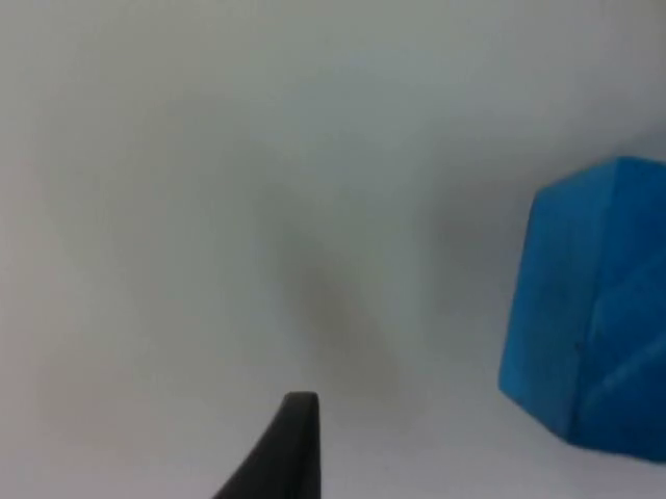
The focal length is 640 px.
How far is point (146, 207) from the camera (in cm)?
16.0
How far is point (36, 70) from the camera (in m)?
0.162
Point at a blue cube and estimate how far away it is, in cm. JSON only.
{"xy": [591, 307], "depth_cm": 10.7}
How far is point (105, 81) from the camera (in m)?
0.162
